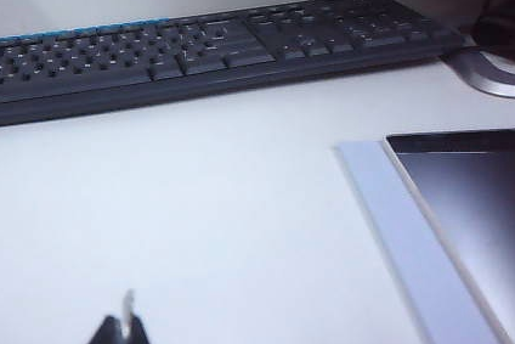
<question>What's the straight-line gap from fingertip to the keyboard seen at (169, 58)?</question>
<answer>323 millimetres</answer>
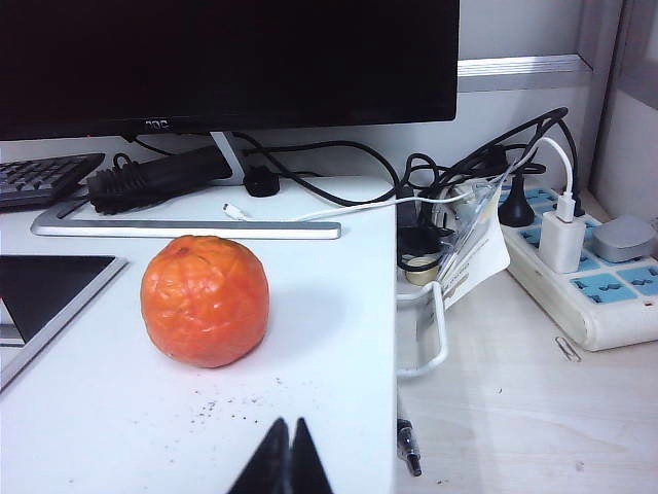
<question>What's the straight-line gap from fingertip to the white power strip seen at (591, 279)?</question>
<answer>341 millimetres</answer>
